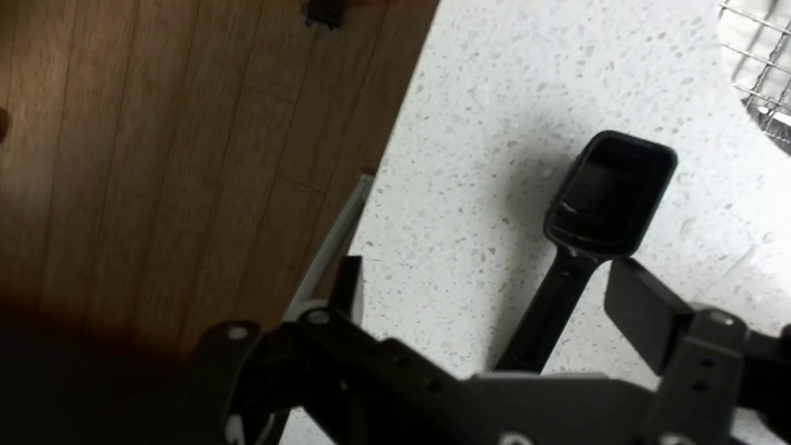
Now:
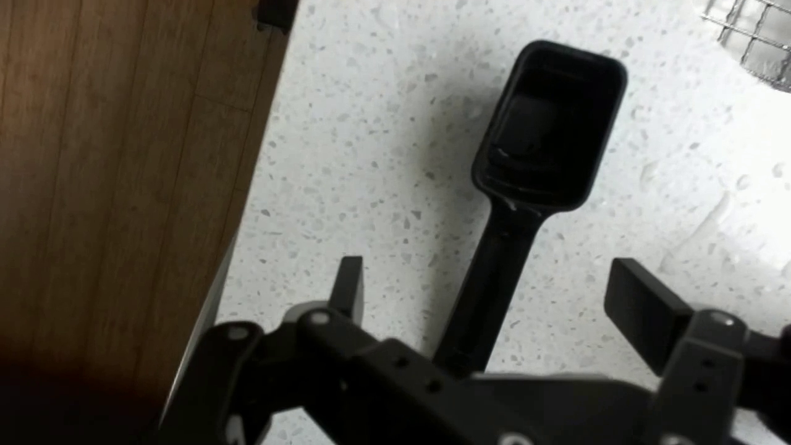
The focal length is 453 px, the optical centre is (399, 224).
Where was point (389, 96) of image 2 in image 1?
[477, 157]
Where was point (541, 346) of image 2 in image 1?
[585, 360]
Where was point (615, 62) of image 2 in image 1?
[667, 147]
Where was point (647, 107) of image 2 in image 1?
[690, 174]
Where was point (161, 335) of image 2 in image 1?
[203, 309]
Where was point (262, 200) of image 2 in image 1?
[367, 234]
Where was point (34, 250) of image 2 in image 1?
[90, 224]
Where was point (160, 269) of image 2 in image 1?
[205, 247]
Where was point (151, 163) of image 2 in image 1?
[200, 148]
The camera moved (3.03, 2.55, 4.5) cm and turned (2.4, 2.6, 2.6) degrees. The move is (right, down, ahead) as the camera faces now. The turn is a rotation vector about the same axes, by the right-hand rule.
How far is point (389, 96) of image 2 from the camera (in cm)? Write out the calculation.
Same point in image 1: (477, 157)
Lens distortion: small
With the camera's turn undone = (477, 157) rotated by (-2.4, -2.6, -2.6) degrees = (453, 174)
Shift in y = 174 - 96 = 78 px
Pixels from centre = 174 - 224 = -50 px
Depth = (focal length * move down - pixels from centre * move ahead) / shift = (453 * 2.55 - (-50) * 4.5) / 78 = (1155.15 - (-225)) / 78 = 1380.15 / 78 = 17.7 cm
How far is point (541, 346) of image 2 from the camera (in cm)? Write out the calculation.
Same point in image 1: (585, 360)
Lens distortion: small
With the camera's turn undone = (585, 360) rotated by (-2.4, -2.6, -2.6) degrees = (570, 370)
Shift in x = 570 - 541 = 29 px
Pixels from centre = 570 - 399 = 171 px
Depth = (focal length * move right - pixels from centre * move ahead) / shift = (453 * 3.03 - 171 * 4.5) / 29 = (1372.59 - 769.5) / 29 = 603.09 / 29 = 20.8 cm
